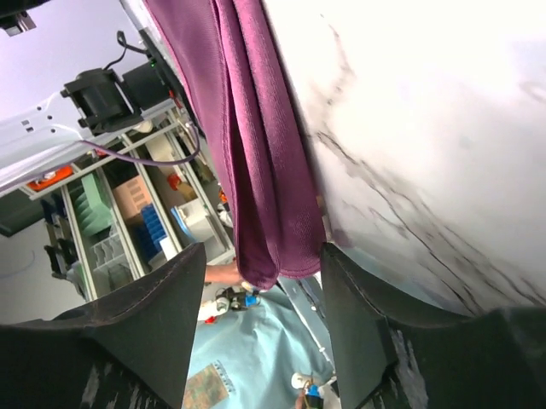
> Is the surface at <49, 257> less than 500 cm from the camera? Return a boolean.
True
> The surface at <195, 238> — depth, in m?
2.441
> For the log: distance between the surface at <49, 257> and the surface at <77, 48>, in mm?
2389
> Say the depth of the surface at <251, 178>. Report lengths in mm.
126
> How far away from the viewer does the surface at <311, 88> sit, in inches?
3.5
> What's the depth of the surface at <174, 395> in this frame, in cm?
10.2
